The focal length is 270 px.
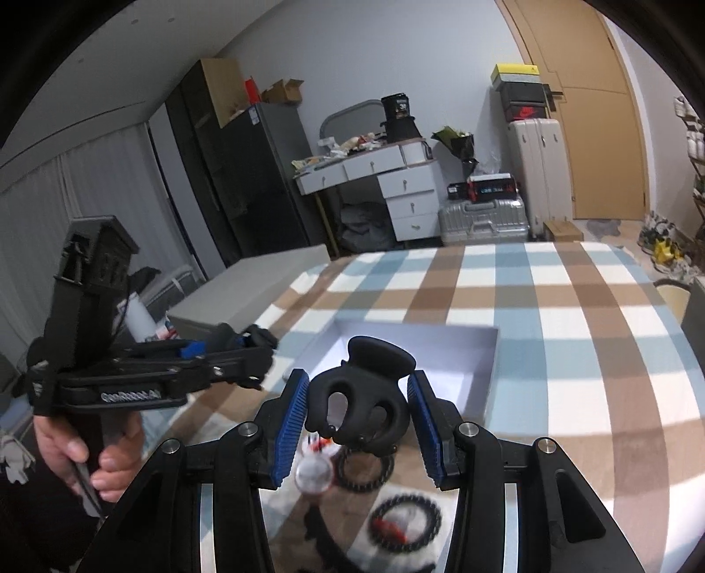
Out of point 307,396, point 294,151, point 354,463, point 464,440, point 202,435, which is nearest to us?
point 464,440

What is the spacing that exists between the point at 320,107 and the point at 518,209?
1.74 m

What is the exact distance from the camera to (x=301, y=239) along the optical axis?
2047 mm

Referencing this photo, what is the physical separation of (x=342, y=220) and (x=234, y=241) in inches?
48.87

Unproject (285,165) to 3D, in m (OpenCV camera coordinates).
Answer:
(-0.556, -1.053, 1.782)

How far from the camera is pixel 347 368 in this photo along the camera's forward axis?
0.11 meters

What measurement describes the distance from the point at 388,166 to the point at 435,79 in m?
0.84

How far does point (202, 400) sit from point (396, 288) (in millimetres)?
367

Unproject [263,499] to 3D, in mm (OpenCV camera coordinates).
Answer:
(-88, 177, 191)

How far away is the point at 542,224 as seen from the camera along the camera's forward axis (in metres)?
1.23

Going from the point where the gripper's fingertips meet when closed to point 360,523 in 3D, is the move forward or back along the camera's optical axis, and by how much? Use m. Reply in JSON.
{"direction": "forward", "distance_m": 0.029}

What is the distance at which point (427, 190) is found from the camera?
1.49 m

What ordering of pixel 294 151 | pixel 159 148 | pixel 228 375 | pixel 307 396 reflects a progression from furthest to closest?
1. pixel 159 148
2. pixel 294 151
3. pixel 228 375
4. pixel 307 396

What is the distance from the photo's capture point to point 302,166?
1849 mm

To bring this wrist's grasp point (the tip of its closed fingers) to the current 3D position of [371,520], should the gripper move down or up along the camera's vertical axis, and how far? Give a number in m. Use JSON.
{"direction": "down", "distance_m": 0.125}

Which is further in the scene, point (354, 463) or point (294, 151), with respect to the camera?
point (294, 151)

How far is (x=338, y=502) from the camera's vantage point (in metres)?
0.18

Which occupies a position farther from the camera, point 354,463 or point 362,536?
point 354,463

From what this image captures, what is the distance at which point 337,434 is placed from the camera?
0.10 m

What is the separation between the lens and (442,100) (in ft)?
4.73

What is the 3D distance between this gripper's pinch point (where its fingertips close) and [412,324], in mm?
138

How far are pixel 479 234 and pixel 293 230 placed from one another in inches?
54.28

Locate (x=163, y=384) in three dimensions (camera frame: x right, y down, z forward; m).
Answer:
(-0.095, 0.038, 0.103)

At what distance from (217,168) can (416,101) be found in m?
1.80

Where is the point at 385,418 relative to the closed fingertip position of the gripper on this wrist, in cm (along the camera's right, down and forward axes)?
(1.0, 1.2, -1.8)

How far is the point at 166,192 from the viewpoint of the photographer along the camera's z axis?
2398 mm

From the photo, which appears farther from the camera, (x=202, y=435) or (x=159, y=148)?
(x=159, y=148)
